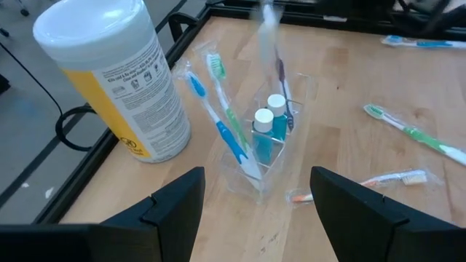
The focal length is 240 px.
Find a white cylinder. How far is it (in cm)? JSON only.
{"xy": [96, 36], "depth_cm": 20.2}
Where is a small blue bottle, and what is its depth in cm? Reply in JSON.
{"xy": [263, 143], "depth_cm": 29.2}
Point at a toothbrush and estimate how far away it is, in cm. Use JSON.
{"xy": [374, 110], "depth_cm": 38.6}
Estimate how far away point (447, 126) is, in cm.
36.4
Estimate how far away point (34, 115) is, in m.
1.643
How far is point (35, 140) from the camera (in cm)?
150.7
